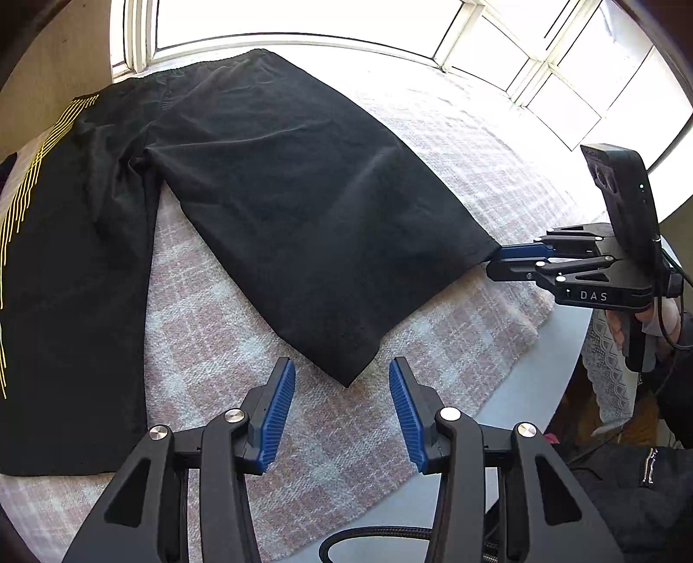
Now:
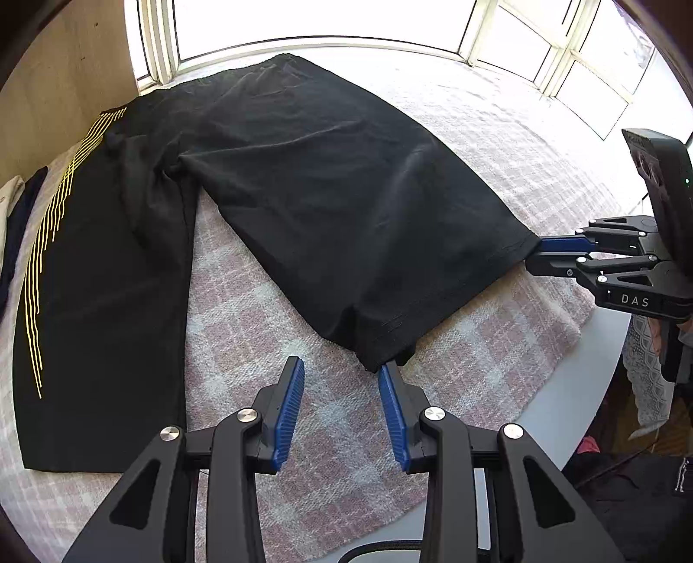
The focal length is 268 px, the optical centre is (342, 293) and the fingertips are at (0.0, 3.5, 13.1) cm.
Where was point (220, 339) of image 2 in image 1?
[179, 336]
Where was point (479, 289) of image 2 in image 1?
[435, 290]
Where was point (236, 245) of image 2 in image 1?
[196, 242]
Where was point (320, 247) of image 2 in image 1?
[277, 245]
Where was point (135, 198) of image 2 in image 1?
[99, 189]
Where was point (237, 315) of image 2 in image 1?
[195, 312]
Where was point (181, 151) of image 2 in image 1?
[148, 144]
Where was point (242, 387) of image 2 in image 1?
[201, 386]
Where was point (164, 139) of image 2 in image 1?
[132, 130]
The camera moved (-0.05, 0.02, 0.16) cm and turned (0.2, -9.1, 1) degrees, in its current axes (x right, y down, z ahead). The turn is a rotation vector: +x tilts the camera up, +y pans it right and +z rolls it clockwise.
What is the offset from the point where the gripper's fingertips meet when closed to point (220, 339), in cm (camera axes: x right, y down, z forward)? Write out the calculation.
Match in image 1: (179, 336)
Lens distortion: too large to triangulate
Depth ≈ 13.0 cm
Right of the camera ≈ -6.4 cm
Down from the camera ≈ 2.4 cm
From the fingertips = (right, down, depth) − fingertips = (-6.4, 2.4, 13.0) − (0.0, 3.5, 13.1) = (-6.4, -1.1, -0.1) cm
Would closing now pinch that exact spot? no
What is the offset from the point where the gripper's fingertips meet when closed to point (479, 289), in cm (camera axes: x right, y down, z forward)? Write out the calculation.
Match in image 1: (435, 290)
Lens distortion: small
With the camera's turn undone = (435, 290) rotated by (-0.2, 9.1, -1) degrees = (486, 289)
Parallax in x = 486 − 479 = 7 px, too small to triangulate
Depth ≈ 15.1 cm
Right of the camera ≈ 8.5 cm
Down from the camera ≈ -0.3 cm
From the fingertips = (right, down, depth) − fingertips = (8.5, -0.3, 15.1) − (0.0, 3.5, 13.1) = (8.5, -3.8, 2.0) cm
Would closing now pinch that exact spot? no
